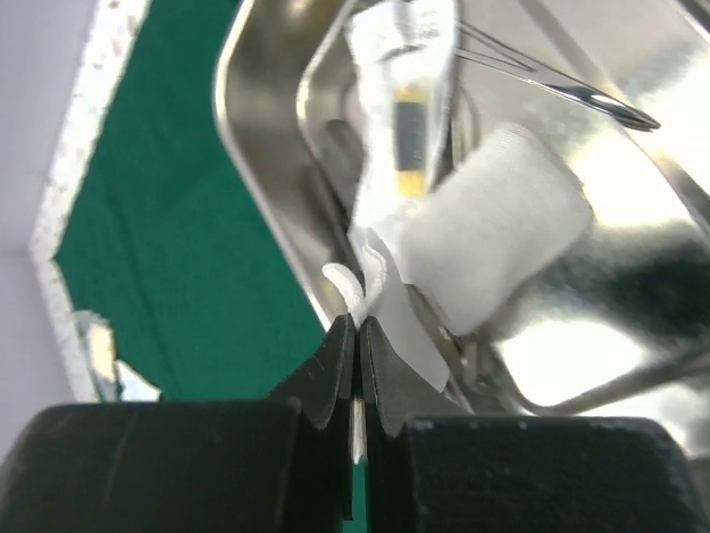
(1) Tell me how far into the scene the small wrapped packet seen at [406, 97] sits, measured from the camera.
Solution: 180 mm
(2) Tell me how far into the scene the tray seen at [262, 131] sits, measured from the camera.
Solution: 224 mm
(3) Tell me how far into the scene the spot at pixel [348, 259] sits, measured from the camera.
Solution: 213 mm
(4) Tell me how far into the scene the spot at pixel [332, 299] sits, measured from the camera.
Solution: 191 mm
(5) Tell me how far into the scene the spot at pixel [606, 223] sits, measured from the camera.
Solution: 145 mm
